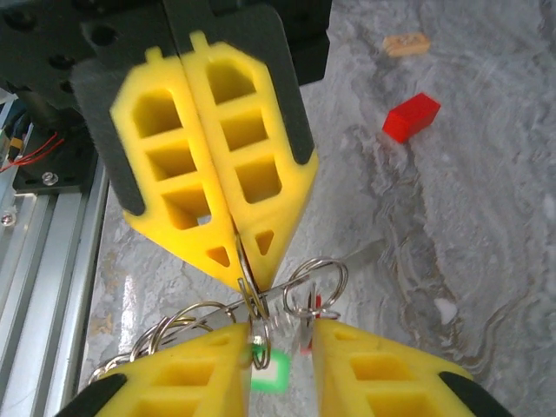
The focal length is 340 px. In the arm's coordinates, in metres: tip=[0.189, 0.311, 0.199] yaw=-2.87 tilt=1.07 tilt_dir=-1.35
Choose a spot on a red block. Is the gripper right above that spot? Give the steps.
Red block: pixel (413, 115)
Spot straight below the gripper: (260, 407)
Offset right in the picture ≈ 0.164 m
Offset up in the picture ≈ 0.275 m
Picture right, in the arm's axes = (cos(yaw), sin(yaw)) = (cos(-2.87), sin(-2.87)) = (-0.963, -0.268)
Picture up, in the arm's axes = (-sin(yaw), cos(yaw)) = (0.268, -0.963)
Move = offset right × picture right + offset up × picture up = 0.164 × (-0.963, -0.268) + 0.275 × (0.268, -0.963) = (-0.084, -0.309) m
Target = tip + move = (0.189, 0.311) + (-0.084, -0.309) = (0.105, 0.002) m
Distance to move = √((-0.084)² + (-0.309)²) = 0.320 m
Lined up (within 0.02 m)? 0.320 ≥ 0.02, so no
